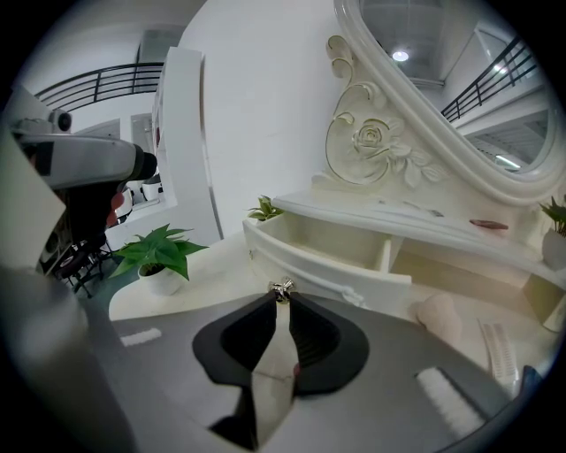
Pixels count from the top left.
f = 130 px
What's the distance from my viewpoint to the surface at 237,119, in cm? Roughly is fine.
47 centimeters.
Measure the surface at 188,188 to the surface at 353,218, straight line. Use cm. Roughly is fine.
98 centimeters.
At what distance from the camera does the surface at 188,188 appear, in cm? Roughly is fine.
76 centimeters.
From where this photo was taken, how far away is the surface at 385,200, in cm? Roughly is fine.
16 centimeters.
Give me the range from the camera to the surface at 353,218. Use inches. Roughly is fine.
5 inches.
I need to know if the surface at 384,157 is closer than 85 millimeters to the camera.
No.
